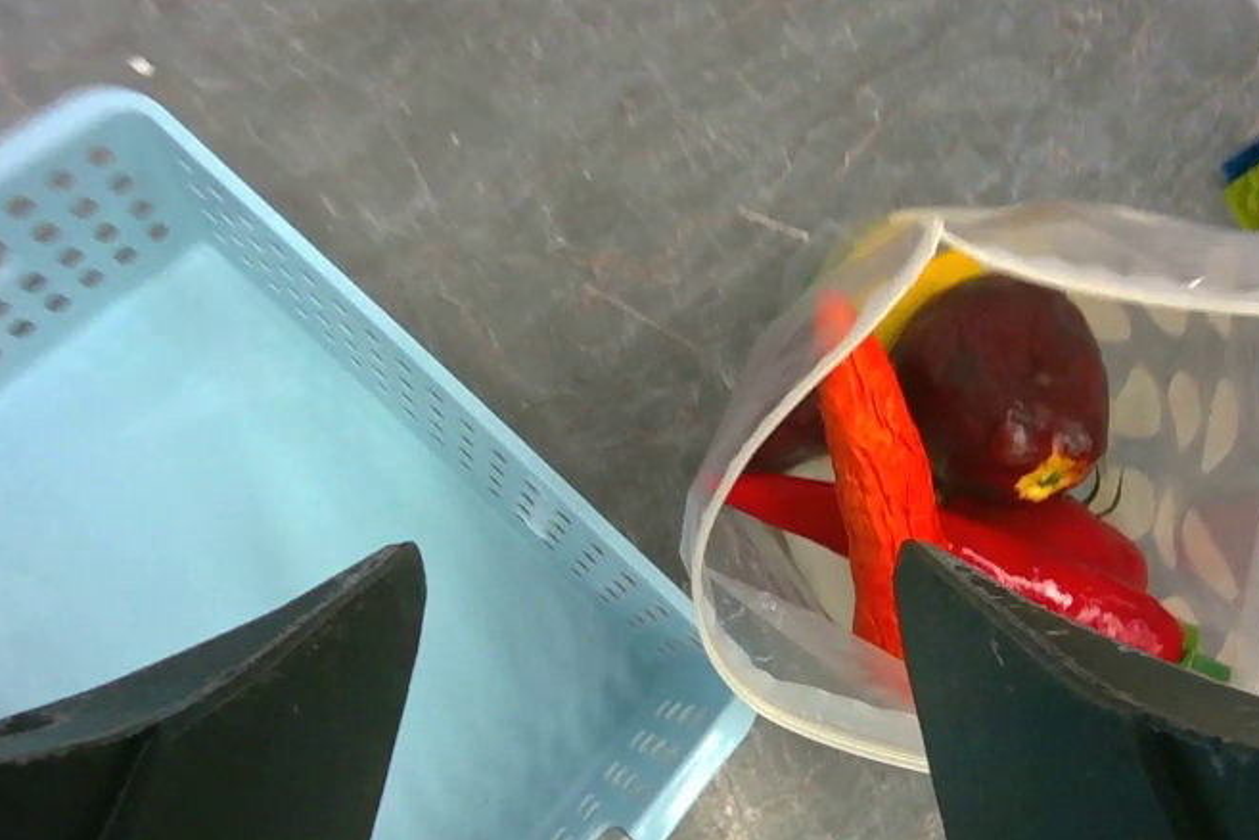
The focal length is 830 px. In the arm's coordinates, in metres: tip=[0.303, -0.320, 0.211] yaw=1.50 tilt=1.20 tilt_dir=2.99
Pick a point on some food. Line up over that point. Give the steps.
Food: at (999, 361)
Spot straight below the gripper: (563, 652)
Error right in the image ≈ 0.129 m
Error up in the image ≈ 0.085 m
Image right, in the arm's axes = (cos(yaw), sin(yaw)) = (cos(1.50), sin(1.50)) = (0.071, 0.997)
Image up, in the arm's axes = (-sin(yaw), cos(yaw)) = (-0.997, 0.071)
Move = error right * image right + error up * image up = 0.129 * (0.071, 0.997) + 0.085 * (-0.997, 0.071) = (-0.076, 0.135) m
New position = tip + move = (0.303, -0.320) + (-0.076, 0.135) = (0.227, -0.185) m
Distance to move = sqrt((-0.076)^2 + 0.135^2) = 0.155 m
Already lined up (within 0.02 m)? 0.155 >= 0.02, so no
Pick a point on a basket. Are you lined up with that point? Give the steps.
Basket: at (158, 428)
Spot straight below the gripper: (563, 652)
Error right in the image ≈ -0.160 m
Error up in the image ≈ 0.083 m
Image right, in the arm's axes = (cos(yaw), sin(yaw)) = (cos(1.50), sin(1.50)) = (0.071, 0.997)
Image up, in the arm's axes = (-sin(yaw), cos(yaw)) = (-0.997, 0.071)
Move = error right * image right + error up * image up = -0.160 * (0.071, 0.997) + 0.083 * (-0.997, 0.071) = (-0.094, -0.154) m
New position = tip + move = (0.303, -0.320) + (-0.094, -0.154) = (0.209, -0.474) m
Distance to move = sqrt((-0.094)^2 + (-0.154)^2) = 0.180 m
Lined up (within 0.02 m)? 0.180 >= 0.02, so no
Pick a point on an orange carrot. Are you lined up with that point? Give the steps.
Orange carrot: at (874, 443)
Spot straight below the gripper: (563, 652)
Error right in the image ≈ 0.063 m
Error up in the image ≈ 0.041 m
Image right, in the arm's axes = (cos(yaw), sin(yaw)) = (cos(1.50), sin(1.50)) = (0.071, 0.997)
Image up, in the arm's axes = (-sin(yaw), cos(yaw)) = (-0.997, 0.071)
Move = error right * image right + error up * image up = 0.063 * (0.071, 0.997) + 0.041 * (-0.997, 0.071) = (-0.036, 0.066) m
New position = tip + move = (0.303, -0.320) + (-0.036, 0.066) = (0.267, -0.254) m
Distance to move = sqrt((-0.036)^2 + 0.066^2) = 0.075 m
Lined up (within 0.02 m)? 0.075 >= 0.02, so no
